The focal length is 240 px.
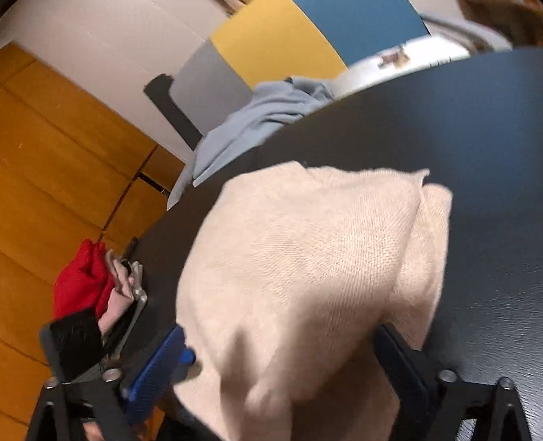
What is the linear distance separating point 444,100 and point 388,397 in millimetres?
323

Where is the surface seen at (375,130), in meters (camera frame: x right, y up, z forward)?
(0.130, 0.119, 0.274)

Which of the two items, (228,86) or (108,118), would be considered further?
(108,118)

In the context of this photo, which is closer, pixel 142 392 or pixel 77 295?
pixel 142 392

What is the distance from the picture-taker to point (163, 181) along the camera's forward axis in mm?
1506

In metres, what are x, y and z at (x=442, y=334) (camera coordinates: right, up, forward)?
(0.108, -0.067, 0.111)

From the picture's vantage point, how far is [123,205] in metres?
1.24

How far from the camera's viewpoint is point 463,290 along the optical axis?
11.6 centimetres

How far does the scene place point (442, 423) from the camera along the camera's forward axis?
35 mm

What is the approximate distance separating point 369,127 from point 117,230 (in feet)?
4.40

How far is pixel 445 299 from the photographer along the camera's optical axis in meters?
0.12

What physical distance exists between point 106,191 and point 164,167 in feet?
1.56

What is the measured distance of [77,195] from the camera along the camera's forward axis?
1.02 meters

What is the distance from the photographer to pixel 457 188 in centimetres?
15.7

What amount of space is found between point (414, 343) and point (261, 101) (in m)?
0.86

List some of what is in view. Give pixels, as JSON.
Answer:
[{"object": "beige sweater", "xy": [309, 277]}, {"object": "black table", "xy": [514, 174]}]

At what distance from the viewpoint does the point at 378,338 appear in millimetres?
101

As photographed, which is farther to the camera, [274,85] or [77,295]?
[274,85]
